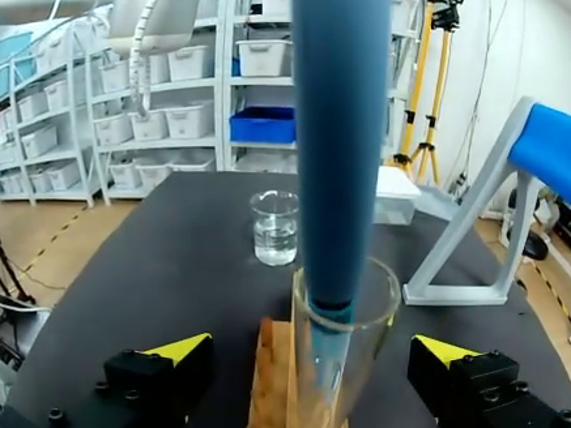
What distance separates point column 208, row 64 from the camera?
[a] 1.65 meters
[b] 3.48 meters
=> a
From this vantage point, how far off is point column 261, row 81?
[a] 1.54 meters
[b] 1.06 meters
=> a
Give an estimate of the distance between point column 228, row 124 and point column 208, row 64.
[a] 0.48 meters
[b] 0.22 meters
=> a
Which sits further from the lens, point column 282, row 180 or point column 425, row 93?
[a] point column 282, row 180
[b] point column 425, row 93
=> b
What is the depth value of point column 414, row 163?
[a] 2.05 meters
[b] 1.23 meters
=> a
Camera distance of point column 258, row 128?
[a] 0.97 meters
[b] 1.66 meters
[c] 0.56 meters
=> b
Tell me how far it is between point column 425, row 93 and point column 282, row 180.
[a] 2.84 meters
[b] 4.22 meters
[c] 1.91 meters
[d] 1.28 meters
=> c
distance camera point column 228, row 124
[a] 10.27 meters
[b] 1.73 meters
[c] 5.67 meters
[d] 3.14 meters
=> b
